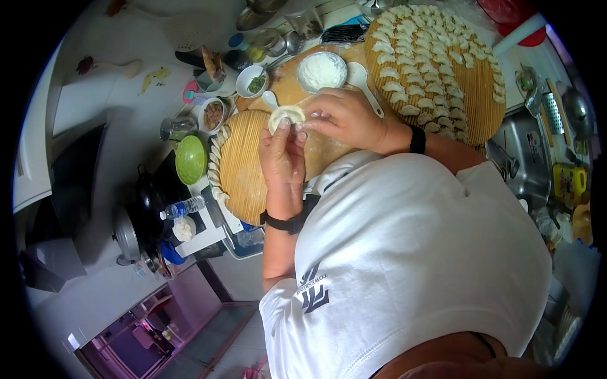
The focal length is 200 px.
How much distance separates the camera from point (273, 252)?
361mm

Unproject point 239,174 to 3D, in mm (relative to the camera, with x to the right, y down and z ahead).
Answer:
(-247, -101, 649)

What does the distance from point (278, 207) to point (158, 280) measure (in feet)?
5.007

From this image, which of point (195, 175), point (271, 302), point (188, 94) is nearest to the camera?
point (271, 302)

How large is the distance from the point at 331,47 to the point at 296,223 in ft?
1.801

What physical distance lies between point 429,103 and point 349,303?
519mm

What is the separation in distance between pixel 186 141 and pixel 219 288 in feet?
6.231

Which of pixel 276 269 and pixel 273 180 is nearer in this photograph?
pixel 273 180

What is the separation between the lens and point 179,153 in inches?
26.86

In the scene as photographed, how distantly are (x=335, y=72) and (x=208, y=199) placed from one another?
712mm

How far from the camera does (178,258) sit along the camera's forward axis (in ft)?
3.193

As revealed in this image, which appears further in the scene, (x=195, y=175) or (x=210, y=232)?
(x=210, y=232)

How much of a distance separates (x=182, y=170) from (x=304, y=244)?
714mm

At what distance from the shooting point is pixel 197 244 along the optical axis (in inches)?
34.07

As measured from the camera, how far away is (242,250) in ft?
2.956

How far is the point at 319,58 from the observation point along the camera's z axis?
439mm

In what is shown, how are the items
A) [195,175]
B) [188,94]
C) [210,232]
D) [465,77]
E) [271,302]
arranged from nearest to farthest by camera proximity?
[271,302]
[465,77]
[188,94]
[195,175]
[210,232]

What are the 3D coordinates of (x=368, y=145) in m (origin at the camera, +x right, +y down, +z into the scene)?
(0.090, -0.088, 0.279)

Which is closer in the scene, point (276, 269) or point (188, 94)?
point (276, 269)

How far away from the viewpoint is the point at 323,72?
467 millimetres

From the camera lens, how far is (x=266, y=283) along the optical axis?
0.368 m

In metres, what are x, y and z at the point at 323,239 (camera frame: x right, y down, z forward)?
(0.018, 0.046, 0.242)

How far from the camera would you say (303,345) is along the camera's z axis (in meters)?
0.169
